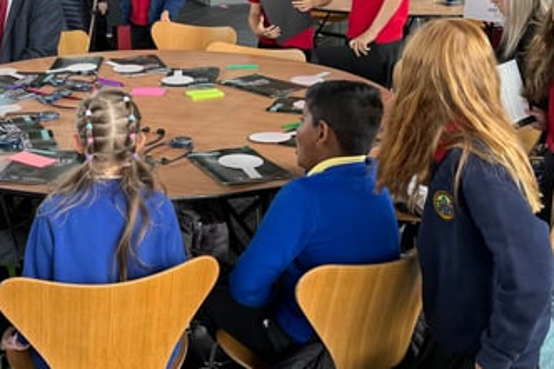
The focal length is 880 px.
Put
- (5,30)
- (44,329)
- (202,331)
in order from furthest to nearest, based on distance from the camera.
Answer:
(5,30) > (202,331) > (44,329)

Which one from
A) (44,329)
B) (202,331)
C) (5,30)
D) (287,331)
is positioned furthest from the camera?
(5,30)

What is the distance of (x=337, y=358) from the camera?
6.93 ft

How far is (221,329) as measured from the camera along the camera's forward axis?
239cm

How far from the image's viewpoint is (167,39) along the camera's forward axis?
14.9 feet

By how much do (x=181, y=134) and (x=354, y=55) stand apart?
1528 mm

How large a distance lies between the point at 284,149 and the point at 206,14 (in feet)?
19.2

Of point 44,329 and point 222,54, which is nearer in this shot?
point 44,329

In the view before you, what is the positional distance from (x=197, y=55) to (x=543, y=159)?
5.49ft

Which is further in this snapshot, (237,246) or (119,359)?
(237,246)

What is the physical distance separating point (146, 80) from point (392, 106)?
185cm

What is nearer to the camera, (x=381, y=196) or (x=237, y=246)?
(x=381, y=196)

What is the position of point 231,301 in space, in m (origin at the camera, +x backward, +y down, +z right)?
(-2.34, 0.31, -0.12)

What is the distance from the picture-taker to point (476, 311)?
2009 millimetres

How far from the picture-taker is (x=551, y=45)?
2.93m

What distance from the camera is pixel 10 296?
6.01 ft

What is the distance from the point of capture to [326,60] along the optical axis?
442 cm

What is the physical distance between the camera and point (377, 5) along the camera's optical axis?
4204mm

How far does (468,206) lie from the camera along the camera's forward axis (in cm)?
190

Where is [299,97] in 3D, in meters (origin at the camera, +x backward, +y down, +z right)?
(-3.42, -0.34, 0.08)

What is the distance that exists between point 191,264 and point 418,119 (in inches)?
23.1

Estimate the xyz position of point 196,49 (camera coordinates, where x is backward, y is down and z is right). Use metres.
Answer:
(-4.52, -0.70, -0.42)

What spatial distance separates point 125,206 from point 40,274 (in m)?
0.28
